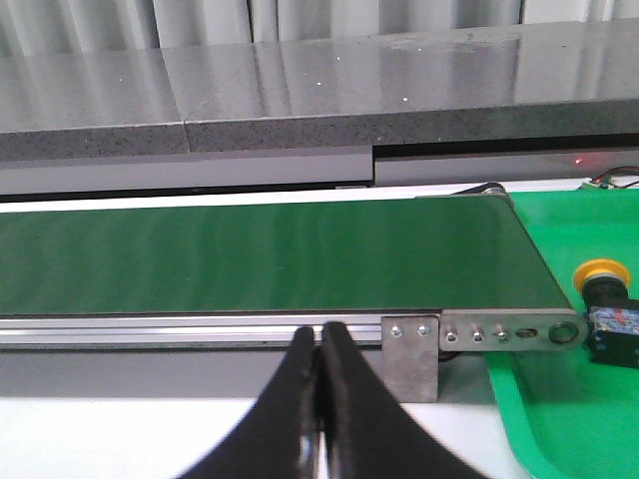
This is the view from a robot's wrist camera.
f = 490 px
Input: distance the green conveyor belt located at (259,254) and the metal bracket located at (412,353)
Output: ~12.9 centimetres
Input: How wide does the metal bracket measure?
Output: ~3.2 centimetres
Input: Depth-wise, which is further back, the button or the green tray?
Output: The button
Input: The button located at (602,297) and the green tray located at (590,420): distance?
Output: ~9.0 centimetres
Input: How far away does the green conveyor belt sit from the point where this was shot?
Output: ~34.9 centimetres
